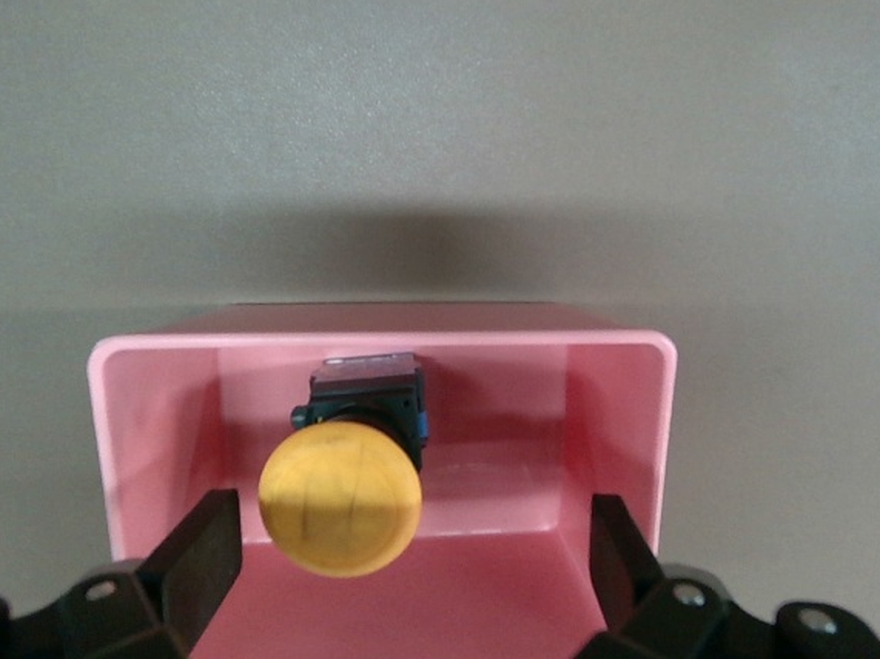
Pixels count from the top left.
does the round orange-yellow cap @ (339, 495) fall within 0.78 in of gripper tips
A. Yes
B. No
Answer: B.
